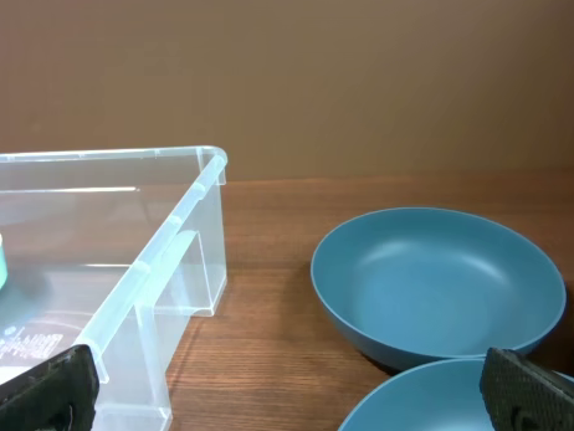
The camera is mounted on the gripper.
Check: the blue bowl at pixel [440, 287] lies to the left of the end effector?
Nope.
How far is the container at pixel [106, 217] displaced sideways from the gripper fingers? (Unit: centimetres) Reply in plain English.
20.2 cm to the left to line up with the container at pixel [106, 217].
Looking down the gripper's axis, how far ahead of the tips is the blue bowl at pixel [440, 287]? (Unit: centimetres) Reply in plain English.
25.0 cm in the pointing direction.
How much approach distance remains between the fingertips and the container at pixel [106, 217]? (Unit: centimetres) Reply in plain English.
That'd be 30.5 cm.
